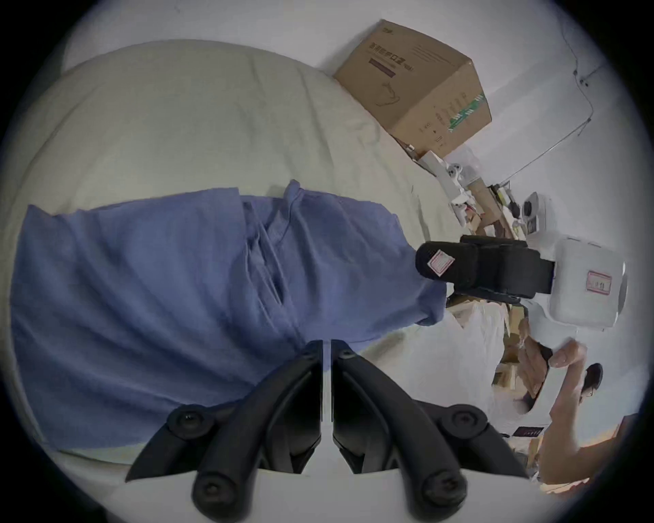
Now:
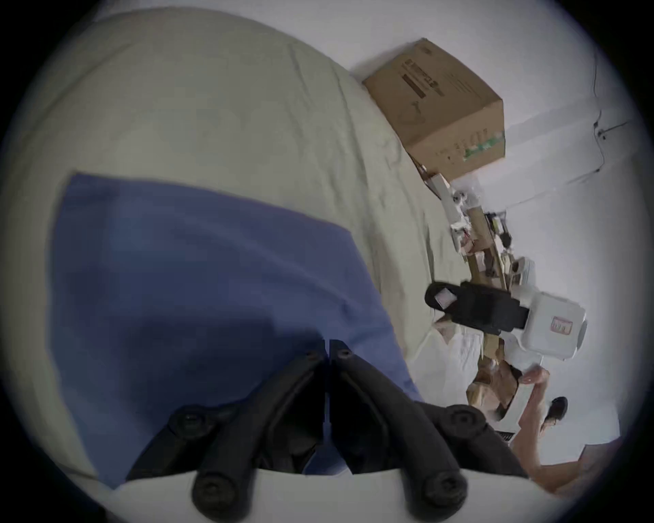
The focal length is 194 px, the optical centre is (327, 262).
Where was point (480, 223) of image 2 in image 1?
[484, 196]
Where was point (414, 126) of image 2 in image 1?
[390, 106]
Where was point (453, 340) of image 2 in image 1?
[471, 321]
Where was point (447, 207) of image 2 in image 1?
[443, 183]
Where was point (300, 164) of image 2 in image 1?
[250, 155]
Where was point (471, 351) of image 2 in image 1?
[494, 329]
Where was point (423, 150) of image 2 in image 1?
[406, 128]
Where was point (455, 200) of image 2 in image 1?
[450, 174]
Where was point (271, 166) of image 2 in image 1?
[218, 161]
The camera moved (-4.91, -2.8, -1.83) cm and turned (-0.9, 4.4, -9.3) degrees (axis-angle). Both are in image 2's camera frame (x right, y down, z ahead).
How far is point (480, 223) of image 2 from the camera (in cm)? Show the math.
In image 1: (484, 196)
Lens distortion: too large to triangulate
Estimated depth ≈ 133.2 cm
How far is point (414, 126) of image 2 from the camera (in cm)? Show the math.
In image 1: (390, 106)
Lens distortion: too large to triangulate
Estimated depth ≈ 62.5 cm
